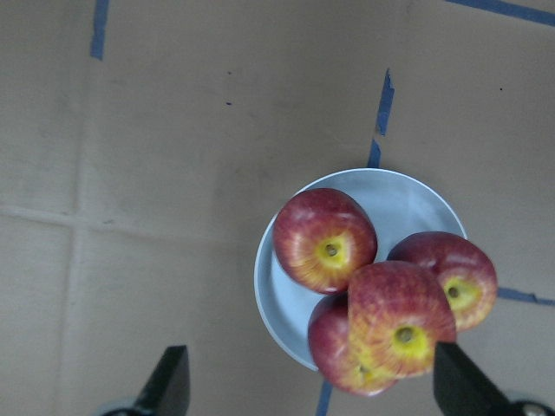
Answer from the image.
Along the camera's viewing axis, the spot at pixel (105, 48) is 31.2 cm out.
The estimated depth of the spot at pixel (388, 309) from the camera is 22.4 cm.
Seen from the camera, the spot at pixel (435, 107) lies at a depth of 33.0 cm.
